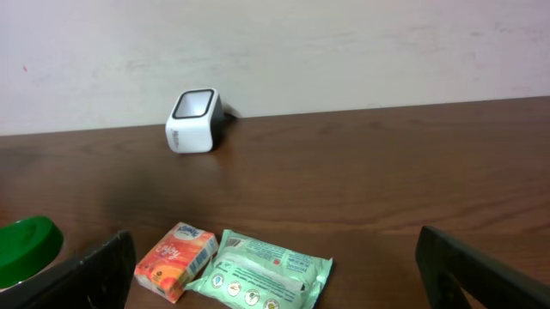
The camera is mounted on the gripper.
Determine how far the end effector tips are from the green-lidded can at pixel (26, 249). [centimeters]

26.5 cm

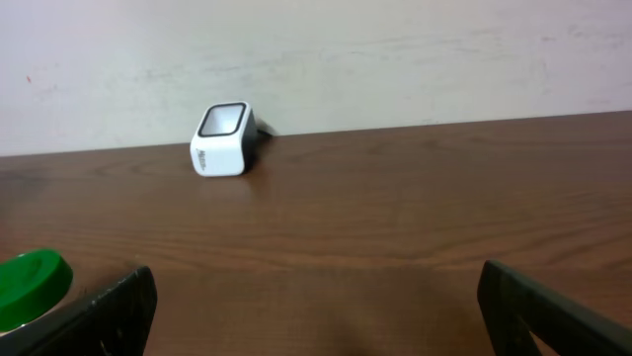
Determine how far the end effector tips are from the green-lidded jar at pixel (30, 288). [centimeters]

26.5 cm

